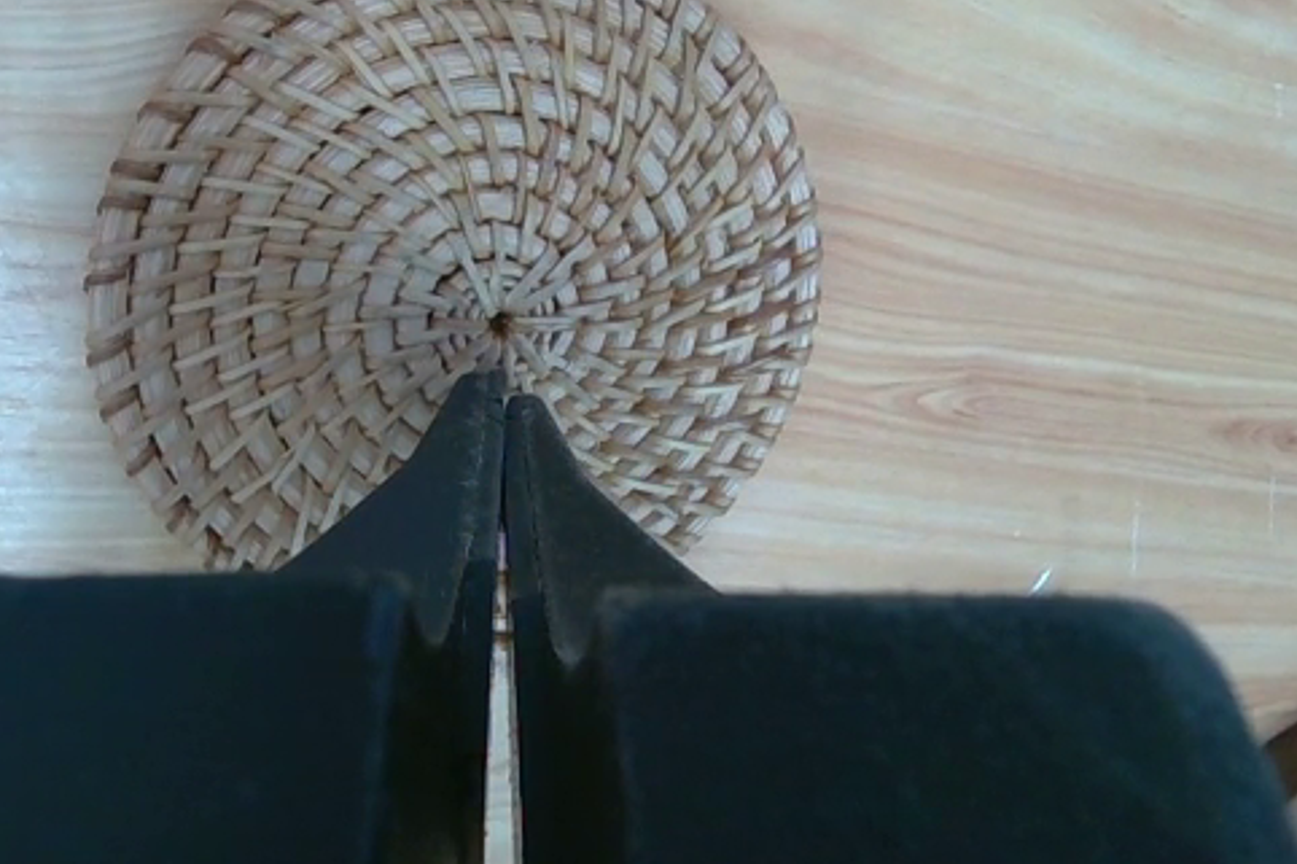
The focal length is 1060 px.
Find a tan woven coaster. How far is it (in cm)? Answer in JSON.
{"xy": [474, 146], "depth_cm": 14.2}
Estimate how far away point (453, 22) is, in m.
0.138
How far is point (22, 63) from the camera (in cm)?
13.0
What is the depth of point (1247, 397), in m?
0.205
